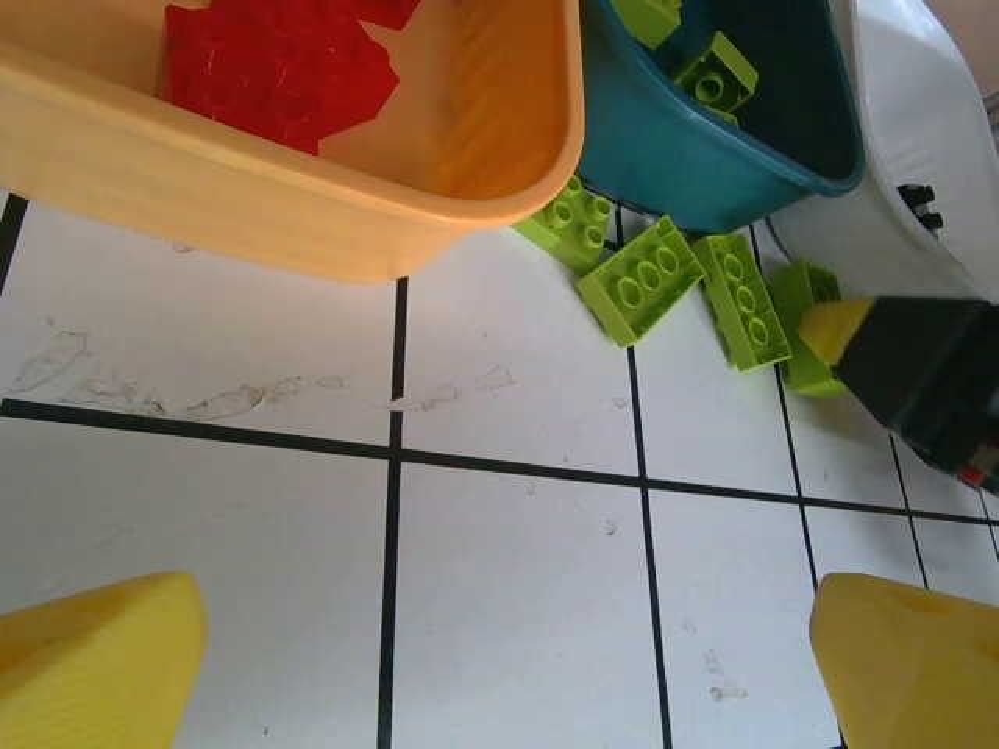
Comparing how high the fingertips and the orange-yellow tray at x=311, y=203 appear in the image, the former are lower.
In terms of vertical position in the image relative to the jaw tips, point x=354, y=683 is further down.
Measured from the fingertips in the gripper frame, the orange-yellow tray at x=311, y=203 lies 4.1 centimeters to the left, 4.8 centimeters up and 6.3 centimeters forward.
